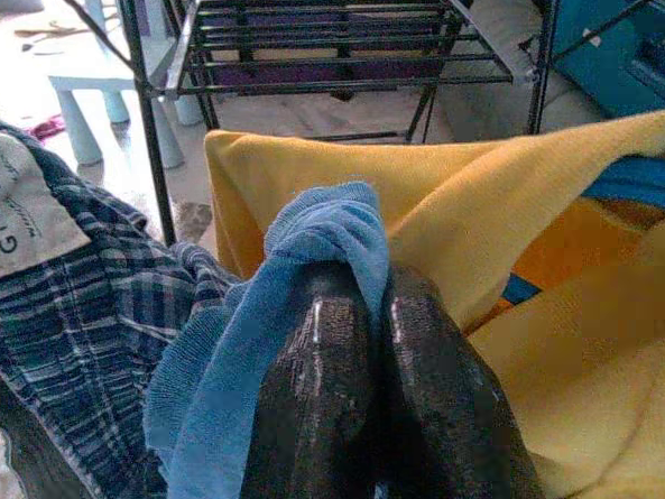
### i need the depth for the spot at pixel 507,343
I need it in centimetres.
9.8 centimetres

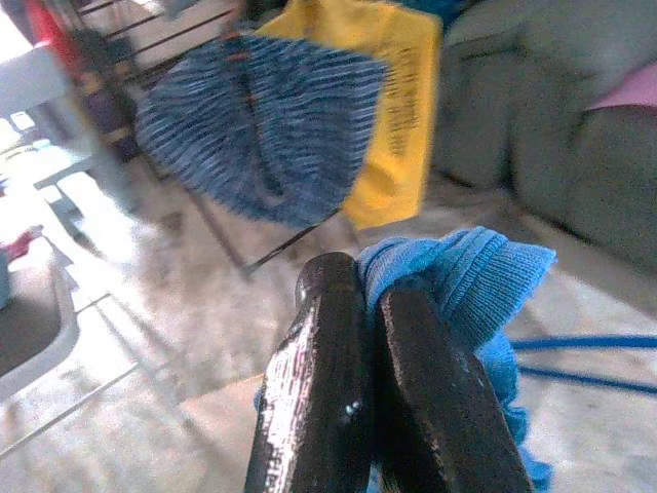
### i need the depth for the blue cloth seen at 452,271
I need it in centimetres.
8.4 centimetres

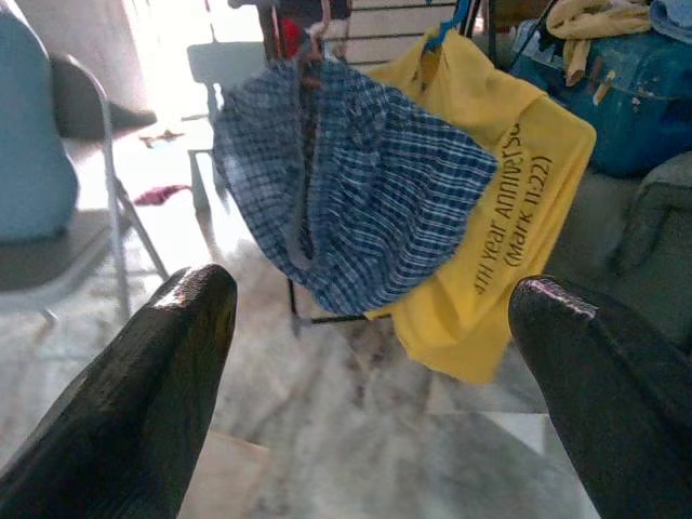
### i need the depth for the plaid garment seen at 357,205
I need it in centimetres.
58.1 centimetres

